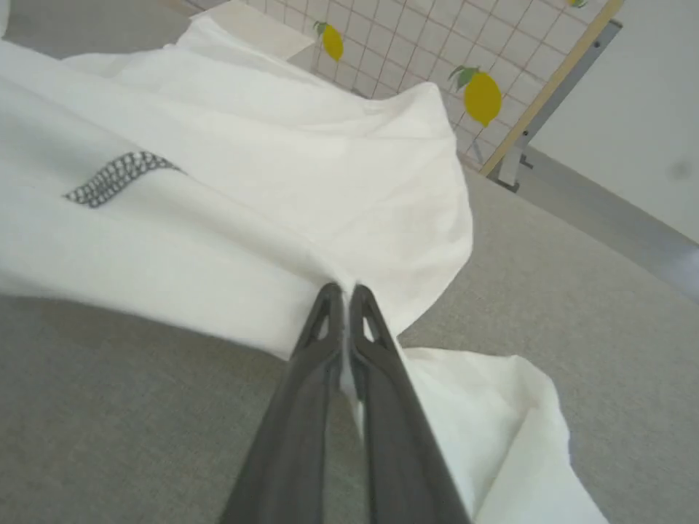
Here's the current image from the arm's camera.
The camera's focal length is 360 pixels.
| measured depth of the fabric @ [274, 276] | 11.5cm. |
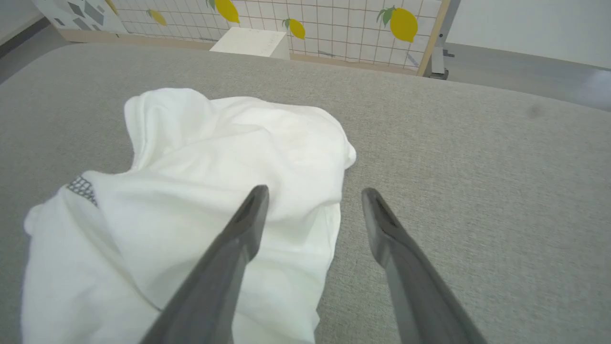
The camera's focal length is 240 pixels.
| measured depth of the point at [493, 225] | 18.5cm. |
